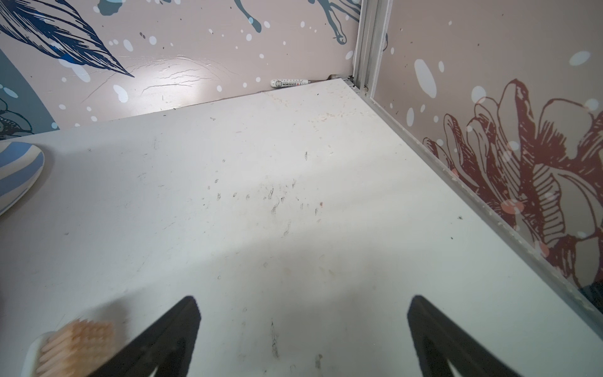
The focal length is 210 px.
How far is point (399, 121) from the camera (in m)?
0.409
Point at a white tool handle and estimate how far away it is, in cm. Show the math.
Position in the image: (281, 83)
Opposite edges: (270, 84), (309, 82)
Size in pixels = √((309 − 270)² + (84 − 82)²) = 39 px
Real size ≈ 8.5 cm
Distance from the camera = focal length × real size ÷ size in pixels = 210 × 8.5 ÷ 39 = 45.8 cm
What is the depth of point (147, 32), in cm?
34.7
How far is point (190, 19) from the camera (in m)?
0.354
